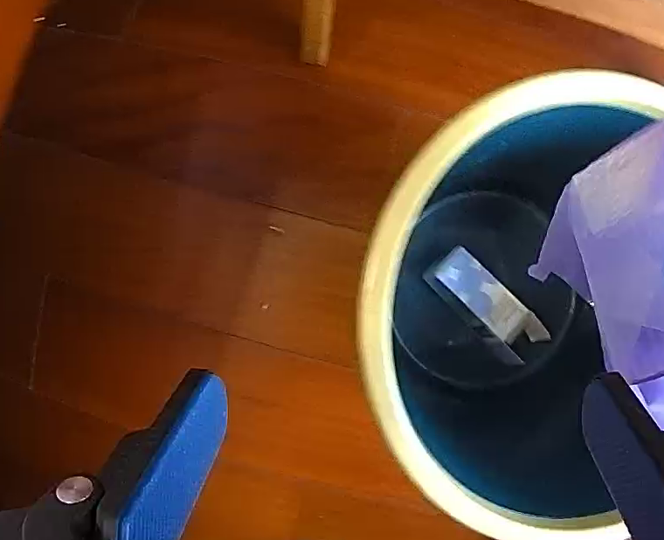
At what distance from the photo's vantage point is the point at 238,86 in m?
0.47

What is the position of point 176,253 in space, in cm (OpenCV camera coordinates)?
(-14.0, -1.3, 46.9)

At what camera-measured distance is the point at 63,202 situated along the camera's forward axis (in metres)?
0.46

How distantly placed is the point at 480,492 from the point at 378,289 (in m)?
0.12

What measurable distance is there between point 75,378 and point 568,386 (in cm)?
44.5

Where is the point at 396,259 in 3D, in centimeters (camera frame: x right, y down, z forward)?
(2.7, -0.5, 22.7)

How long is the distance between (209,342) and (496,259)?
0.872 feet

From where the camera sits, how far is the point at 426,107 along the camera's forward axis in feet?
1.54

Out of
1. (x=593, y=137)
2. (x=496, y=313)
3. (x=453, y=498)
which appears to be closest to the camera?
(x=453, y=498)

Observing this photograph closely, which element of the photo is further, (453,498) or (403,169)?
(403,169)

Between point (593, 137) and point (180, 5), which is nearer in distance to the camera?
point (593, 137)

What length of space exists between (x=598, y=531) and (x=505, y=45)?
43.0 cm

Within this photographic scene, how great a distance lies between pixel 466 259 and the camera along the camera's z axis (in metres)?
0.43

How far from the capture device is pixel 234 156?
1.533 feet

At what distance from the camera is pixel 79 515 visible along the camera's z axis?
0.243 ft

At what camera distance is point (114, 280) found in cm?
46.8

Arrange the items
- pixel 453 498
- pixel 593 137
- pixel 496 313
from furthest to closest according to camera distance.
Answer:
1. pixel 496 313
2. pixel 593 137
3. pixel 453 498

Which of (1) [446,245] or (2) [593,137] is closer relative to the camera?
(2) [593,137]

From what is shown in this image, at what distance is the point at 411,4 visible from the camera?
46.5 cm

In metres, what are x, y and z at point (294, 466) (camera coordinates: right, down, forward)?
(-0.037, 0.181, 0.476)

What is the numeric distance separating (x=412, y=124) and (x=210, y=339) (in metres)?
0.27

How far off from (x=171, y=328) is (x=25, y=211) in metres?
0.19

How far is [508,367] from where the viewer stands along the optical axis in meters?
0.46
